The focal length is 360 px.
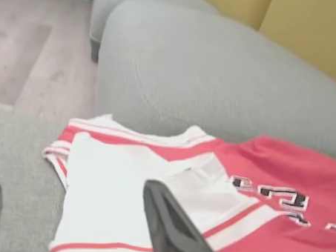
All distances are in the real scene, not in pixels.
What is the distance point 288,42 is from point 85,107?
72.4 centimetres

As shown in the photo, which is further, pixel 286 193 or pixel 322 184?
pixel 322 184

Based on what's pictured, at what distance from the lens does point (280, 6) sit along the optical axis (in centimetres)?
153.1

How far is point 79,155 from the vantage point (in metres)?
0.27

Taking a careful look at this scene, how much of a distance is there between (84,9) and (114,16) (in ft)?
5.46

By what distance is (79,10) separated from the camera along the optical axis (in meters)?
2.77

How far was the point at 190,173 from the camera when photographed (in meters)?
0.26

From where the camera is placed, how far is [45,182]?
0.25 m

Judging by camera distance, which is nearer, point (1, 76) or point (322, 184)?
point (322, 184)

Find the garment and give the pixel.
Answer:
(263,244)

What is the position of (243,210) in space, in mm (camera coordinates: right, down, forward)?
(47, 54, 246)

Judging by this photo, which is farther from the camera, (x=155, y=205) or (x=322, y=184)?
(x=322, y=184)

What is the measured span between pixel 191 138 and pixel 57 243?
0.24 meters

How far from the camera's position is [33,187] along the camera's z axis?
0.782ft

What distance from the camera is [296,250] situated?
0.22 m

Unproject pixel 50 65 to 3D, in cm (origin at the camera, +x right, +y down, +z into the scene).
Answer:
(-50.9, -27.3, 156.3)

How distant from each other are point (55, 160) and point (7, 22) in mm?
2021

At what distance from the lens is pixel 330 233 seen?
0.27m
